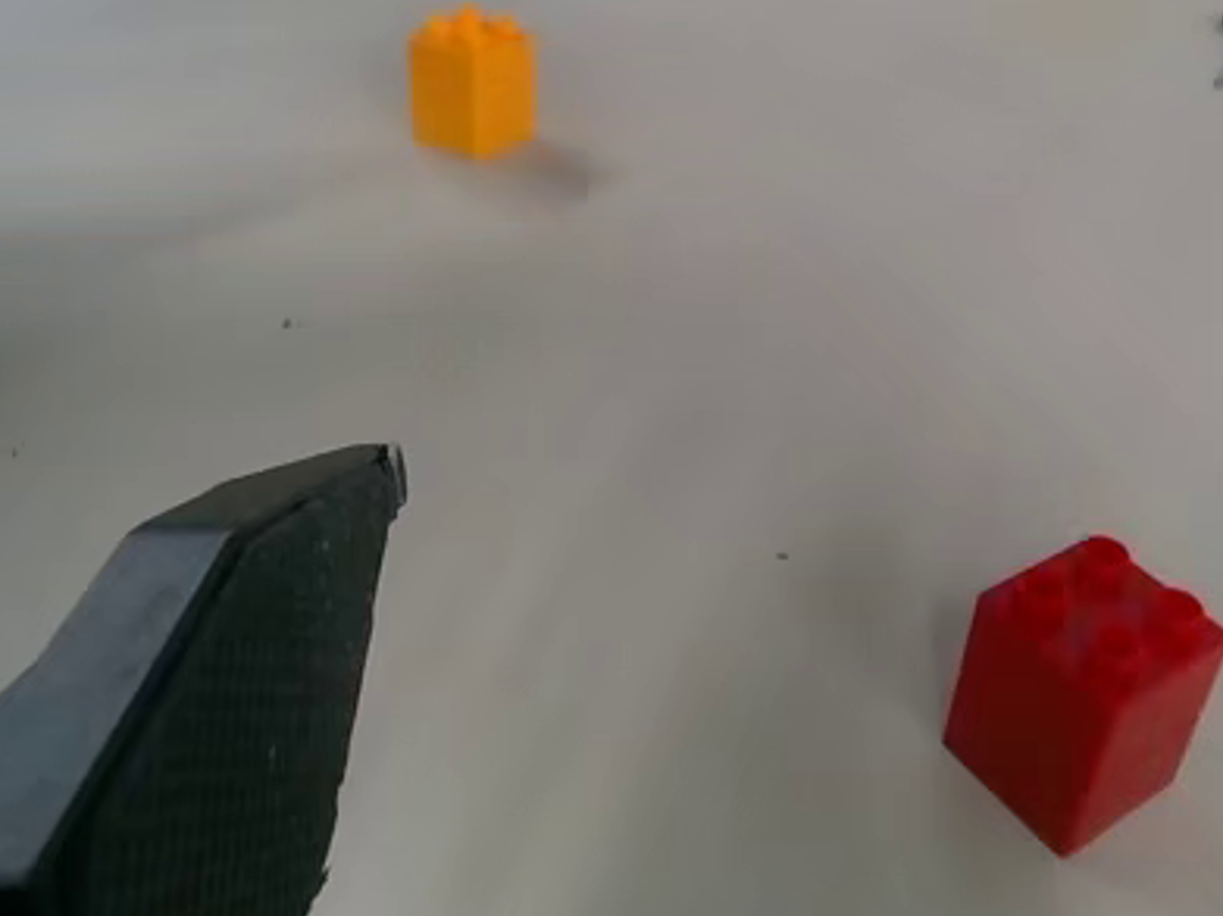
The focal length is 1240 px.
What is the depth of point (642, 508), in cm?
27.1
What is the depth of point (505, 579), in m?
0.249
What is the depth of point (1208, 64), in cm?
58.6
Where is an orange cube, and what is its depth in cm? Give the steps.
Pixel: (477, 82)
Endpoints: (472, 7), (472, 157)
Size in the image = 157 - 7 = 150 px
Real size ≈ 4.9 cm
Depth = focal length * real size / size in the image = 1240 * 4.9 / 150 = 40.5 cm
